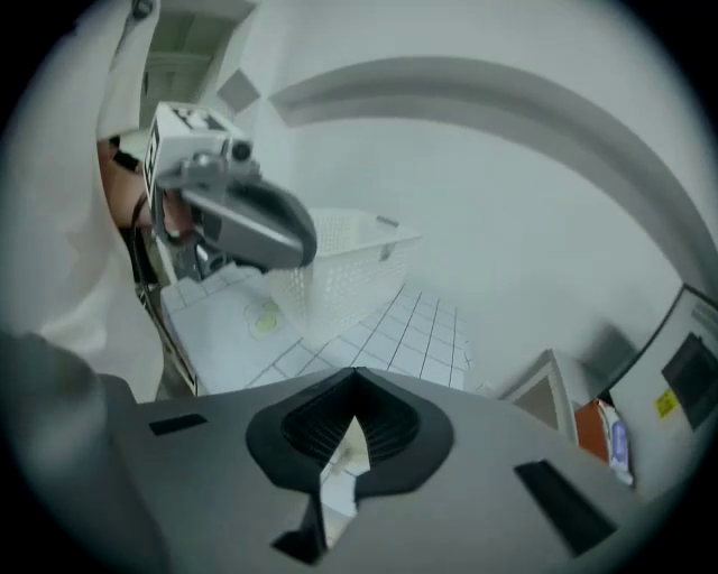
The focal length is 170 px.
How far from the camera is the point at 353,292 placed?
308 millimetres

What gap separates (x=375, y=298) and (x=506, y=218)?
52.7 centimetres

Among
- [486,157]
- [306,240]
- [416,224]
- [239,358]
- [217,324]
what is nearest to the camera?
[306,240]

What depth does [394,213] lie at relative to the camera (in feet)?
2.17

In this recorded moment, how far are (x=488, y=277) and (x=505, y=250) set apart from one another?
0.12 metres

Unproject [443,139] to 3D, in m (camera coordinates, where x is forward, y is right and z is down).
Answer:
(0.442, 0.299, -0.490)

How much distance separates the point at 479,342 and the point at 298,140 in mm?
1398

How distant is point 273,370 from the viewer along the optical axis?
0.881 ft

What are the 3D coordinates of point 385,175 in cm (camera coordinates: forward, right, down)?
(61.4, 11.3, -42.7)

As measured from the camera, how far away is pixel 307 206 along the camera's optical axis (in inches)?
35.71

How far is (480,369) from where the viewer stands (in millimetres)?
668

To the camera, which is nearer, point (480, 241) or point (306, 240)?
point (306, 240)

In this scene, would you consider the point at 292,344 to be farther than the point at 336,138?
No

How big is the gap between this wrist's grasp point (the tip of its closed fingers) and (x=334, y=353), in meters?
0.24

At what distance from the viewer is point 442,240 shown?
595 millimetres

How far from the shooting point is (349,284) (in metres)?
0.28

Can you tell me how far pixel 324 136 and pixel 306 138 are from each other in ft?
0.45

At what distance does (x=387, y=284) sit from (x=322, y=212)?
269 millimetres

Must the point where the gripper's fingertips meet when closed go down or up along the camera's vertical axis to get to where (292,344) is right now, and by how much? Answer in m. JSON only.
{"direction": "down", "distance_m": 0.082}

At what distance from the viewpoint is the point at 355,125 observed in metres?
0.57

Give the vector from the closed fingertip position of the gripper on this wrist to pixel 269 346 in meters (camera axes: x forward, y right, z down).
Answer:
(0.201, -0.173, 0.084)

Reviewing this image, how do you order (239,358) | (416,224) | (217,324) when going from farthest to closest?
(416,224)
(217,324)
(239,358)

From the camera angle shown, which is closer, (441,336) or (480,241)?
(441,336)

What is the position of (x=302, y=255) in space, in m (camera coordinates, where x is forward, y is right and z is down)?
(0.106, -0.036, -0.016)

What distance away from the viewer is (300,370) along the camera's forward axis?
0.28 meters

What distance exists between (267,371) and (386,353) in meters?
0.24

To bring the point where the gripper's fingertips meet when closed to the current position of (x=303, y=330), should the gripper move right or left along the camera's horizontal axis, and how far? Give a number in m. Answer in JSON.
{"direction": "left", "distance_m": 0.100}
